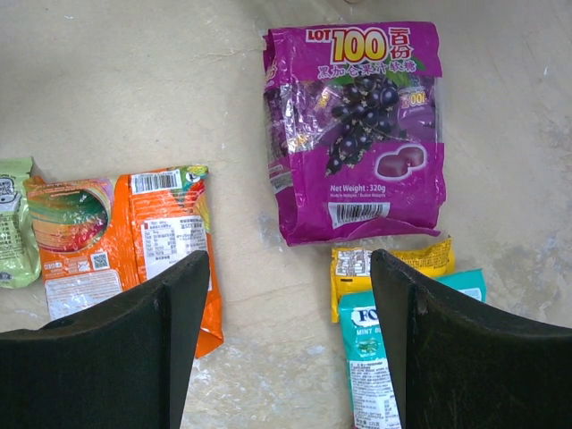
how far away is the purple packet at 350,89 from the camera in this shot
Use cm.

About 24.6 centimeters from the camera.

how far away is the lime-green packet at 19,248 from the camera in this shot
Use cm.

About 25.8 centimeters from the camera.

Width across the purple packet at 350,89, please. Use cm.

Just about 12.7 centimeters.

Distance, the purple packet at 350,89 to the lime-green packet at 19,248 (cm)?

Somewhere around 26.9 centimeters.

